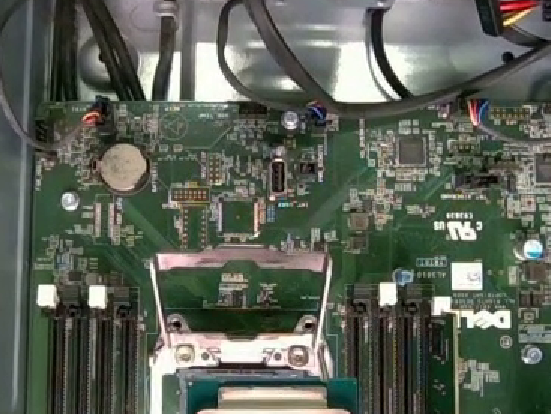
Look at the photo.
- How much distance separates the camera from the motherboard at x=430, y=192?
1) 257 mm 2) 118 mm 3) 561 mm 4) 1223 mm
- 1)
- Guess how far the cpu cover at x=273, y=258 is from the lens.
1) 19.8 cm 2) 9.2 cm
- 1)
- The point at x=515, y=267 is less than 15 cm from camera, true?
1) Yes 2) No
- 2)
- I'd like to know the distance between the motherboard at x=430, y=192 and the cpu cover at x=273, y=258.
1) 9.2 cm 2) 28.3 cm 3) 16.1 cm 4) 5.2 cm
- 1)
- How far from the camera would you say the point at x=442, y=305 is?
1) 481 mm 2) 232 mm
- 2)
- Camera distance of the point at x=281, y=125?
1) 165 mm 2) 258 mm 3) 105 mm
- 2)
